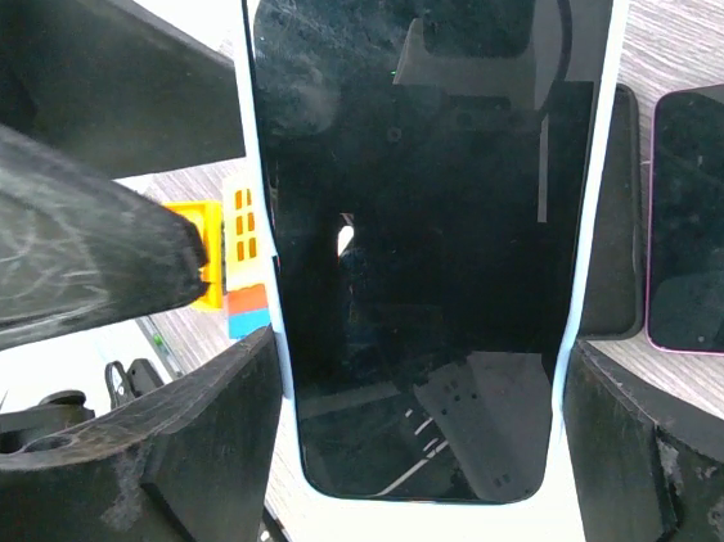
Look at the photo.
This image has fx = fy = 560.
The distance of the spot at [261, 536] from the phone at [427, 231] is about forty-one centimetres.
Measured from the camera, the phone at [427, 231] is thirteen centimetres away.
The estimated depth of the spot at [239, 57] from the camera is twelve centimetres.
The distance separating the spot at [129, 525] and the spot at [170, 140] is roughly ten centimetres.
Measured from the camera, the spot at [556, 351] is thirteen centimetres away.
